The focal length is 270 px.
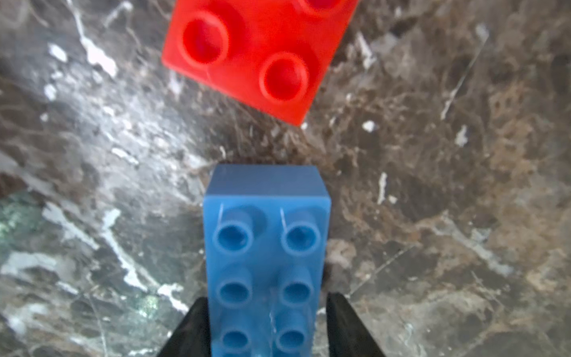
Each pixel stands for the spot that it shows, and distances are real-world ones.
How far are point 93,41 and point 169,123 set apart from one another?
0.03 m

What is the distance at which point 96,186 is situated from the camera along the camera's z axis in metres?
0.08

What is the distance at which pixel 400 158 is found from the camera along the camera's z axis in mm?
87

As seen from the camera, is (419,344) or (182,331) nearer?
(182,331)

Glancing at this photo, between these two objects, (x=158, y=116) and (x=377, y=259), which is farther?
(x=377, y=259)

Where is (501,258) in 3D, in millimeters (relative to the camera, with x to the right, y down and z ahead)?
(80, 27, 107)

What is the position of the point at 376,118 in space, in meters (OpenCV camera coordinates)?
(0.027, -0.017, 0.080)

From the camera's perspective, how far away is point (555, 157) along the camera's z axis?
9.1 cm

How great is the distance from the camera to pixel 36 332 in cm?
10.4

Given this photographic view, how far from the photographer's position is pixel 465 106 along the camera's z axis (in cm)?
8.1

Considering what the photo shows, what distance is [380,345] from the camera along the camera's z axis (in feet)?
0.40

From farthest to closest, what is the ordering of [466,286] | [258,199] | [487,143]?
[466,286], [487,143], [258,199]

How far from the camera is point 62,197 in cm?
8.1

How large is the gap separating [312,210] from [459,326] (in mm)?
97

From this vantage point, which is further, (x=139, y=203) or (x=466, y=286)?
(x=466, y=286)

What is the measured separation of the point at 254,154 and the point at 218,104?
0.02 meters

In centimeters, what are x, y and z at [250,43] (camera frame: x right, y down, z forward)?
(-0.7, -2.4, 5.0)

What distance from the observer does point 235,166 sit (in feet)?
0.26

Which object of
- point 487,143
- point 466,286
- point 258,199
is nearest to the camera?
point 258,199

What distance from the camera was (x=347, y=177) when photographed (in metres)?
0.09

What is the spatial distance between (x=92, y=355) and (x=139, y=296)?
0.125ft

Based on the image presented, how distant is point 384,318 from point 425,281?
0.87 inches

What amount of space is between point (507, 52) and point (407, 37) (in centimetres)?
2.9
